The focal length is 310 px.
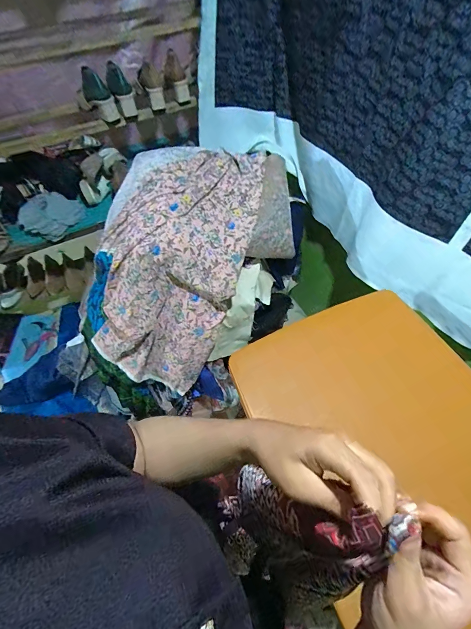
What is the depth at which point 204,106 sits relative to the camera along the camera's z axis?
3.435ft

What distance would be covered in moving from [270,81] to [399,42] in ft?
1.688

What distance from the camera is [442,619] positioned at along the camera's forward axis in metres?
0.194

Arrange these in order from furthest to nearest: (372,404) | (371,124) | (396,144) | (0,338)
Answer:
1. (0,338)
2. (371,124)
3. (396,144)
4. (372,404)

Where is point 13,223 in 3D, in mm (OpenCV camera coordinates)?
(-751, -309, 1052)

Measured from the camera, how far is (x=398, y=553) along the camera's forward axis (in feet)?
0.672

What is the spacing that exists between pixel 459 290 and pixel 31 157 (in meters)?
1.317

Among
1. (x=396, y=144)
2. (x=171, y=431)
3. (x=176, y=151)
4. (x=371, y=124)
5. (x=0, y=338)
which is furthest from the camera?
(x=0, y=338)

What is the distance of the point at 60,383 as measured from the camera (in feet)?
4.073

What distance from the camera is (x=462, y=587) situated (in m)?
0.197

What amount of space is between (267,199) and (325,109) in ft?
1.093

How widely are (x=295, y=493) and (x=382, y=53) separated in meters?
0.876

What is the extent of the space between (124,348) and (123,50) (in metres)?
0.967

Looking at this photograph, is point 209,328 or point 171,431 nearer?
point 171,431

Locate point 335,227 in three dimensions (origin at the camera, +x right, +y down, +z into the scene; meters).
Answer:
(0.342, -0.298, 1.063)

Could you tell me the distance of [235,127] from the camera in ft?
3.610

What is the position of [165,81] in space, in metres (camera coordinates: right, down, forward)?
(-0.231, -0.772, 1.031)

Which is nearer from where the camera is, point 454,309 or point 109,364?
point 454,309

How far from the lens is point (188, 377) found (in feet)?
3.208

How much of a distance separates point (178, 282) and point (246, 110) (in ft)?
2.289

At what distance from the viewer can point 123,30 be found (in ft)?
3.048

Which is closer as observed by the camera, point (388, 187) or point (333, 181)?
point (388, 187)

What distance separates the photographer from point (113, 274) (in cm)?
83.3
